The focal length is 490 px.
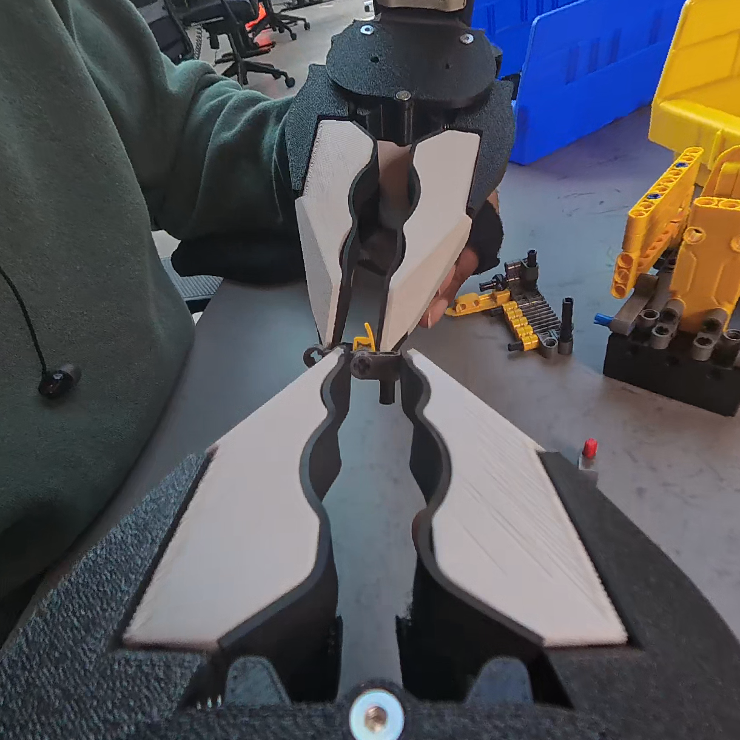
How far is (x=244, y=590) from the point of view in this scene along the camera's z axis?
6.7cm

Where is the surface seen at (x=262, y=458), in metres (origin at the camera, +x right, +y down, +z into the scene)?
(-0.020, 0.018, 0.093)

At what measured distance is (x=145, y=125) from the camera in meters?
0.365

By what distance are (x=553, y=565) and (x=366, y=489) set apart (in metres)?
0.152

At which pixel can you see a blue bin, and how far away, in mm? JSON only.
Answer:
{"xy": [606, 28], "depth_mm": 383}

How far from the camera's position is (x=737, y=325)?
206 millimetres

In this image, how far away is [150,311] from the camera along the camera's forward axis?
0.964 feet

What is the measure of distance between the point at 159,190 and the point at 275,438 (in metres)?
0.367

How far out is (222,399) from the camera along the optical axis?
0.283 meters

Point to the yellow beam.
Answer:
(364, 337)

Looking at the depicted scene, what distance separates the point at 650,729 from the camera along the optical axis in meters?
0.050

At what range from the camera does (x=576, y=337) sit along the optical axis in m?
0.260

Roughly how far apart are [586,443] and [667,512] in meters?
0.038

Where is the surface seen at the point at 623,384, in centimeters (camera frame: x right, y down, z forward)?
(12.1, 0.9, 23.0)

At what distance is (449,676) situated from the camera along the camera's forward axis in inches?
5.92

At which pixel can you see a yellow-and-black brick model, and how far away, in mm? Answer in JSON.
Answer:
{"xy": [714, 274], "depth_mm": 191}
